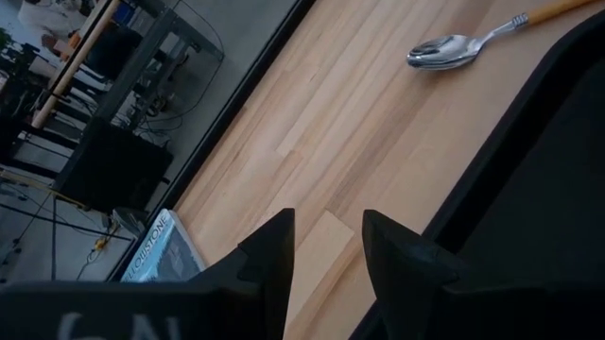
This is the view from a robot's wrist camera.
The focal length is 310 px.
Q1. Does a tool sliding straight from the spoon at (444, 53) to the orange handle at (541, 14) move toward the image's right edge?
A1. Yes

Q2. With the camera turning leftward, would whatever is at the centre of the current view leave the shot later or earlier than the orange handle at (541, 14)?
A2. Later

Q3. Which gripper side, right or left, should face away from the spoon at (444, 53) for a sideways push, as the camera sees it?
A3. Left

